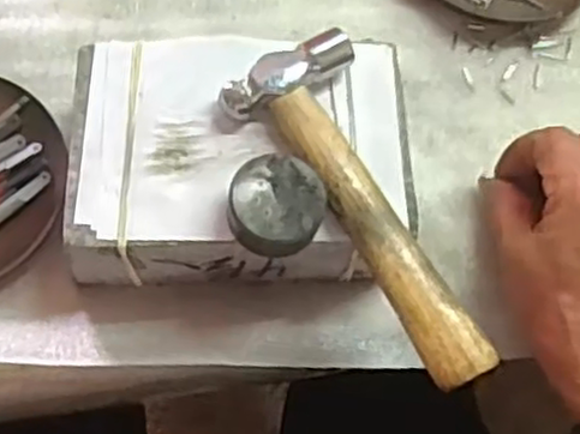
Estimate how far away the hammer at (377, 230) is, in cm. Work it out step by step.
Opposite edges: (284, 49), (443, 390)
True size parallel to the image plane ≈ 15.0 cm
Size in pixels = √((443 − 284)² + (390 − 49)²) = 376 px
Focal length ≈ 830 px
Depth = focal length × true size / size in pixels = 830 × 15.0 / 376 = 33.1 cm
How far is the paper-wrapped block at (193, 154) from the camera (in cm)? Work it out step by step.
Opposite edges: (67, 166), (410, 163)
True size parallel to the image plane ≈ 15.6 cm
Size in pixels = √((410 − 67)² + (166 − 163)²) = 343 px
Depth = focal length × true size / size in pixels = 830 × 15.6 / 343 = 37.7 cm
